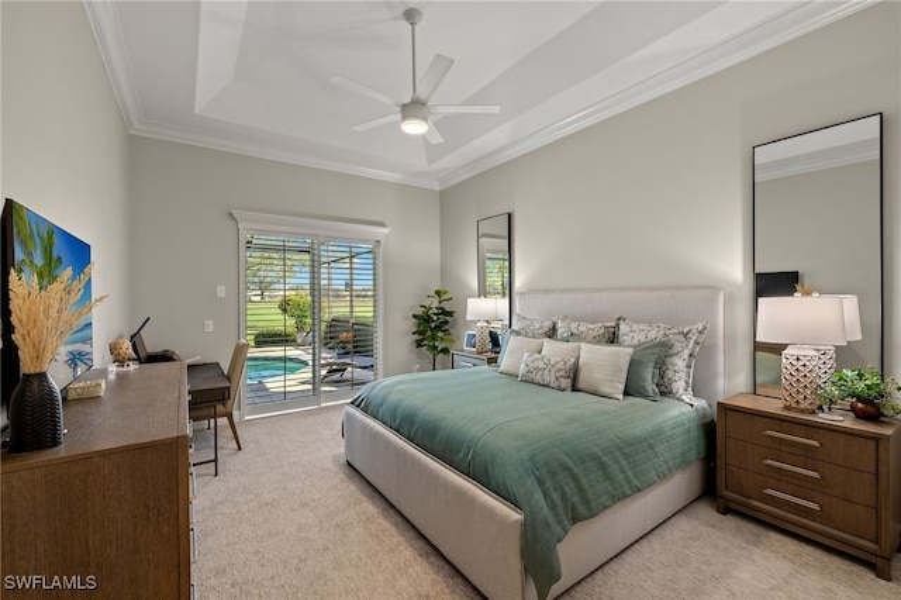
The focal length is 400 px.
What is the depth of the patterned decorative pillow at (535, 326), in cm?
358.9
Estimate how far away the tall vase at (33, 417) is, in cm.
103.3
